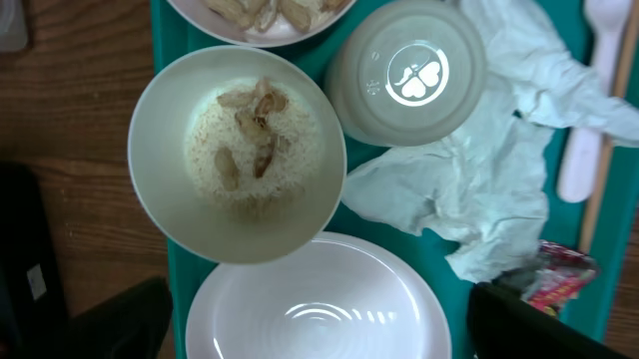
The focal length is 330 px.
Someone sees this photo reflected in a mirror. Which half, left or right, should they look at to find the white napkin at (455, 185)? Left
Would panning the wrist camera slightly right bring the teal tray at (178, 39) nearer the image centre? No
Ignoring the half of the frame that the white napkin at (455, 185) is missing from, which half remains to look at, right or left? Right
Want the teal tray at (178, 39) closer to the image centre? Push it from which side, left or right? Left
